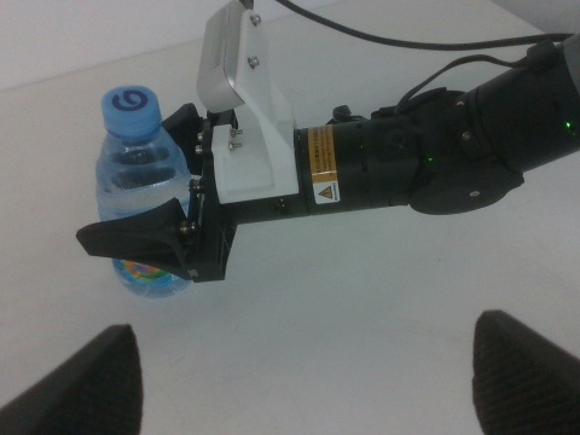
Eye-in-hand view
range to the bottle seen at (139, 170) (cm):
32.1
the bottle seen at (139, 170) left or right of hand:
left
